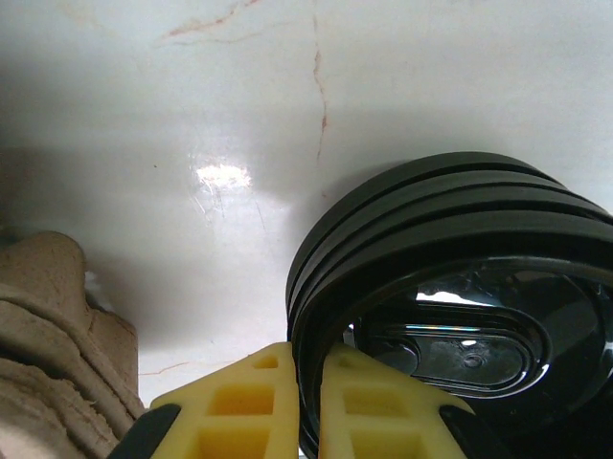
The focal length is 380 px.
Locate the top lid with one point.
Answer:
[450, 335]

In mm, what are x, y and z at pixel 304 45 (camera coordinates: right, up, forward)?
(0, 45, 92)

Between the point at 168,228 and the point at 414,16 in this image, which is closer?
the point at 414,16

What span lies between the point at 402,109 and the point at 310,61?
0.092 feet

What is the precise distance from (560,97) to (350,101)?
57mm

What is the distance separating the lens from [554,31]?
0.300 ft

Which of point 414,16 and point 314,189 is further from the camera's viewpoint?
point 314,189

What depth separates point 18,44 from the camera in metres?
0.091

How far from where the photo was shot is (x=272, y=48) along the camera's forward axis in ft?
0.303

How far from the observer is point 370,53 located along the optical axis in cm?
9.4

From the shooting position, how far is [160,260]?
0.432 ft

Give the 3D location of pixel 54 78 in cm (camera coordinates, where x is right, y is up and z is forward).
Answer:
(-6.4, 3.9, 9.6)

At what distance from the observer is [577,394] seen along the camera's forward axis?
93mm

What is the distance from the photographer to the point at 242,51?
0.093 meters

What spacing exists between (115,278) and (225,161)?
0.065 metres

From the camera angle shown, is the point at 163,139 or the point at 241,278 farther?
the point at 241,278

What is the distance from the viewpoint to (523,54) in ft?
0.309
